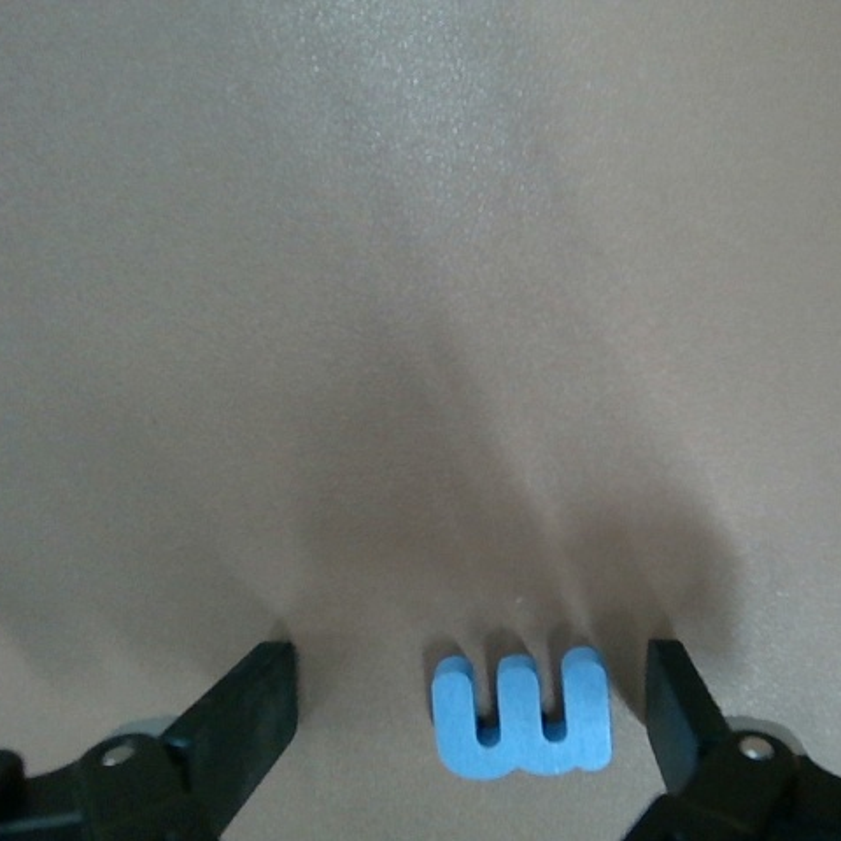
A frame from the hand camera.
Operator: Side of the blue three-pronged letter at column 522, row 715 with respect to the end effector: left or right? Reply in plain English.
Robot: In the photo, the blue three-pronged letter at column 522, row 715 is found to the right of the gripper.
